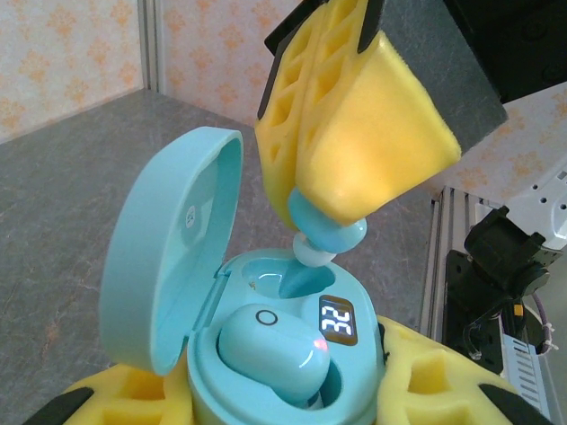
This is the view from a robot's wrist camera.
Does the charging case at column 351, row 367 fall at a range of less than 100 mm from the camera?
yes
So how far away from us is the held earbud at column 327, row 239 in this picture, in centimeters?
8.3
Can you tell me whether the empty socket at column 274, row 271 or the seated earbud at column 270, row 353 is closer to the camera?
seated earbud
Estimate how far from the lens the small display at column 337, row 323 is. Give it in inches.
3.0
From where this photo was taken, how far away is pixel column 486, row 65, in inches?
4.4
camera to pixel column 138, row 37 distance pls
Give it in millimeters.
793
